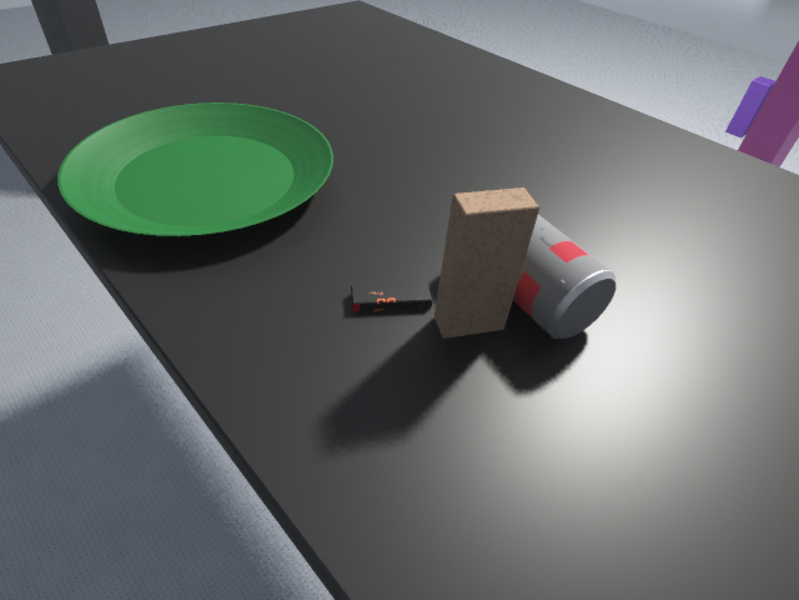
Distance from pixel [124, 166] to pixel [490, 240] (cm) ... 41.9 cm
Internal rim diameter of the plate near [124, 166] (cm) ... 26.0 cm
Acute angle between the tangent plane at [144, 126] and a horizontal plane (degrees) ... 28 deg
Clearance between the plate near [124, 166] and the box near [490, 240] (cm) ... 16.6 cm
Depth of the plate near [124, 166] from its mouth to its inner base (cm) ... 2.1 cm
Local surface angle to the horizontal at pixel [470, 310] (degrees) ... 90 deg
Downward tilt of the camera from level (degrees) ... 44 deg
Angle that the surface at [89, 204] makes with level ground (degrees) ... 28 deg
